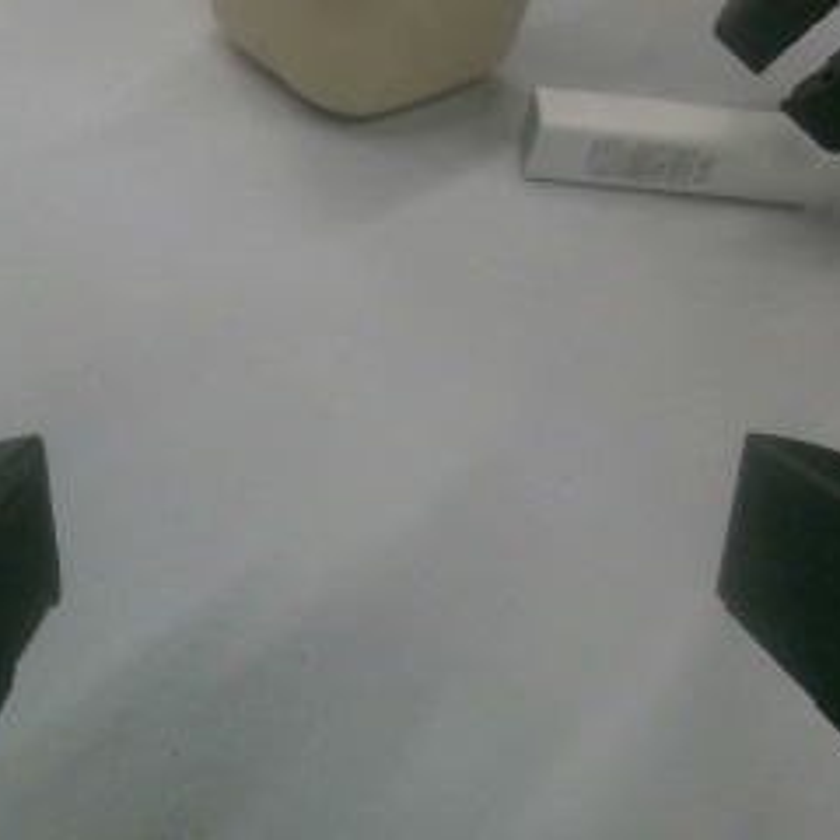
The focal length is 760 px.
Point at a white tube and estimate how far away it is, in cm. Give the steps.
Position in the image: (617, 141)
Endpoints: (683, 190), (692, 107)
Apparent size = sqrt((692 - 683)^2 + (190 - 107)^2) = 83 px
Physical size: about 2.3 cm
Depth = focal length * physical size / apparent size = 760 * 2.3 / 83 = 21.1 cm
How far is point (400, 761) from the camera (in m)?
0.125
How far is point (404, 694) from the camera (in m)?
0.132
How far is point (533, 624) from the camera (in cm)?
14.1
